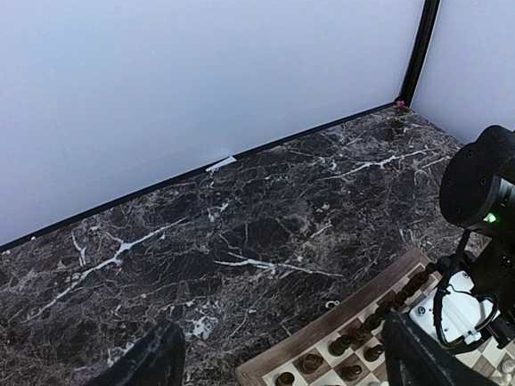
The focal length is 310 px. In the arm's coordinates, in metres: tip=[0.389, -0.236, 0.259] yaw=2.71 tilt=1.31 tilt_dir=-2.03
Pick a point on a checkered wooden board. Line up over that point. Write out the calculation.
Checkered wooden board: pixel (260, 372)
Going straight down, the gripper lands: below the image
Gap right in the image: about -0.002 m
Gap up in the image: about 0.039 m
Image right, in the arm's axes = (cos(yaw), sin(yaw)) = (cos(2.71), sin(2.71)) = (-0.908, 0.418)
Image up, in the arm's axes = (-sin(yaw), cos(yaw)) = (-0.418, -0.908)
Move = gap right * image right + gap up * image up = -0.002 * (-0.908, 0.418) + 0.039 * (-0.418, -0.908) = (-0.014, -0.036) m
Target = tip + move = (0.389, -0.236) + (-0.014, -0.036) = (0.375, -0.272) m
Length of the move = sqrt((-0.014)^2 + (-0.036)^2) = 0.039 m
Lined up to begin with (within 0.02 m)? 0.039 >= 0.02, so no
